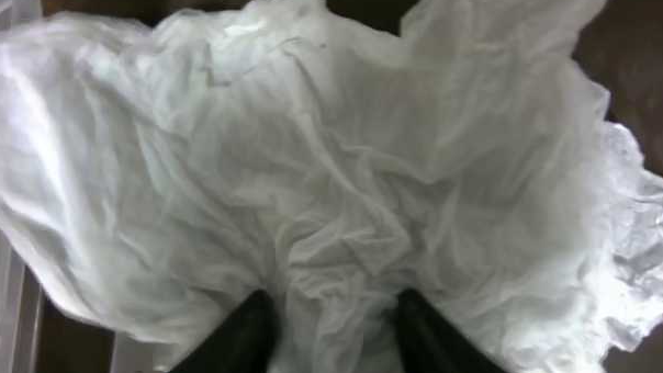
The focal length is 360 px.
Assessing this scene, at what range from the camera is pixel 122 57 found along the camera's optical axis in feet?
0.280

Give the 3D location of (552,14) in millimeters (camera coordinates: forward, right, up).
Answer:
(92, 58, 45)

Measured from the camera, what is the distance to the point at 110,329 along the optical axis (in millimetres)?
98

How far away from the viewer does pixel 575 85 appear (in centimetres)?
9.3

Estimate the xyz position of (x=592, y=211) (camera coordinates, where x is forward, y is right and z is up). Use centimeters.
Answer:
(9.5, 7.0, -0.7)

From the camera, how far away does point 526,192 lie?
9.6 cm

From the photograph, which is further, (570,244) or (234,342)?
(570,244)

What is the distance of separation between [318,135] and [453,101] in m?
0.036

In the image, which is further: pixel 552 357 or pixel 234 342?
pixel 552 357

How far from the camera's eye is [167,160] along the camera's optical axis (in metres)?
0.091

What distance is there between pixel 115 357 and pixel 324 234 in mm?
69

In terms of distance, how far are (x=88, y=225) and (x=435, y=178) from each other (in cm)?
9.0

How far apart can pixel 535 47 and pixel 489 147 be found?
0.093 ft

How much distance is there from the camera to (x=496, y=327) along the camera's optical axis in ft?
0.308

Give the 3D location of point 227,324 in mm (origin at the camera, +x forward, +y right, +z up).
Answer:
(72, -21, -28)

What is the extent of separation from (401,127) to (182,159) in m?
0.057

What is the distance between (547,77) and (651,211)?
2.04 inches

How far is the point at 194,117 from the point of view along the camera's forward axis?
0.090 m

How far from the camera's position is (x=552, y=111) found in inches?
3.64

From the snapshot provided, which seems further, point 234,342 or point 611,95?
point 611,95

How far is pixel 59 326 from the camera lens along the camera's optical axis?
3.80 inches
